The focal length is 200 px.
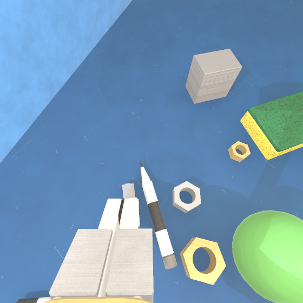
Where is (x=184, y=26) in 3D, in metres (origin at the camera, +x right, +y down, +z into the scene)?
(0.056, -0.210, 0.334)

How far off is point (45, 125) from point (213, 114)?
8.20 inches

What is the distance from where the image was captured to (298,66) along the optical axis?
0.303 metres

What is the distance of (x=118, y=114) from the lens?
25.0cm

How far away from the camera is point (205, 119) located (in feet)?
0.828

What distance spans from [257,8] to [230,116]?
263 mm

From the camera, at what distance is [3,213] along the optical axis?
19.3 cm

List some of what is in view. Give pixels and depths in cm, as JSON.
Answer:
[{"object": "sponge", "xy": [276, 125], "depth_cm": 22.0}, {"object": "marker", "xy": [158, 221], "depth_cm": 18.6}, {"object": "block", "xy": [212, 75], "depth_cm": 22.2}, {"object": "ball", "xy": [271, 255], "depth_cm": 13.4}, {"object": "nut", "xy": [191, 191], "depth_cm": 20.2}]

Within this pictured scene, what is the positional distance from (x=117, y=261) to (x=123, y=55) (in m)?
0.279

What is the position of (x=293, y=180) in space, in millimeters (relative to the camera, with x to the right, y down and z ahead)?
(158, 32, 221)

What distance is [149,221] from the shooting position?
0.196m

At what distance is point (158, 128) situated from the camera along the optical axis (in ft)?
0.800

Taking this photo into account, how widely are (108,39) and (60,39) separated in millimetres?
401

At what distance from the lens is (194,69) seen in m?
0.236

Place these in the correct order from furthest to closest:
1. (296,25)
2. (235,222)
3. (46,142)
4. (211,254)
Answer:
(296,25) → (46,142) → (235,222) → (211,254)

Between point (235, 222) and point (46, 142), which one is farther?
point (46, 142)

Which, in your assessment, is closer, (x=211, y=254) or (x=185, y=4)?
(x=211, y=254)

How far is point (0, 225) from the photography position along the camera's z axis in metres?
0.189
